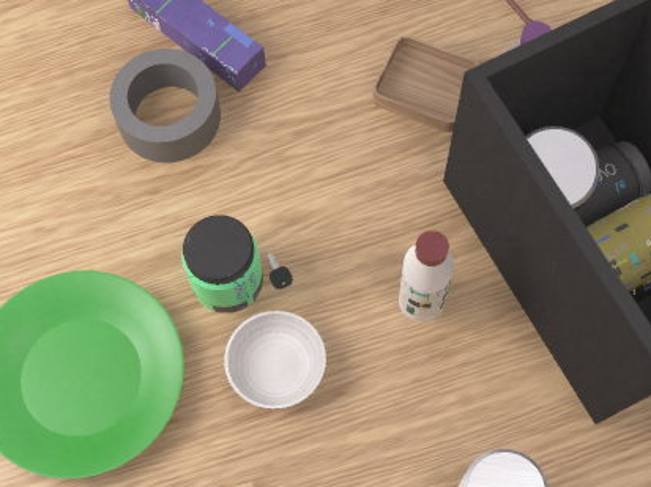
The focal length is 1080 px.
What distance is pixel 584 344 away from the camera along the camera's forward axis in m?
0.986

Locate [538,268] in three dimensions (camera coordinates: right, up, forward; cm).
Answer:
(19.8, -2.4, 100.9)

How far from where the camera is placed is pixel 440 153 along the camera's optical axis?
1174 mm

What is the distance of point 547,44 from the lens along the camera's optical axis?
3.173 ft

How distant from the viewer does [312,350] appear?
1.077 meters

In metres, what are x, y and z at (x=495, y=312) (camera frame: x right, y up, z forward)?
(0.174, -0.071, 1.104)

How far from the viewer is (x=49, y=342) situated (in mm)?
1096

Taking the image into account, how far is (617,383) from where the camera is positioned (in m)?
0.954

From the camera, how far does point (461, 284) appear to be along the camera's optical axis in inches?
43.95

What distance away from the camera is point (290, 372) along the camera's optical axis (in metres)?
1.079

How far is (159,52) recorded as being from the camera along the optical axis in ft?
3.848

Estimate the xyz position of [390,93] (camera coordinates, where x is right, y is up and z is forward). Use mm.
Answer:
(71, 165, 1200)
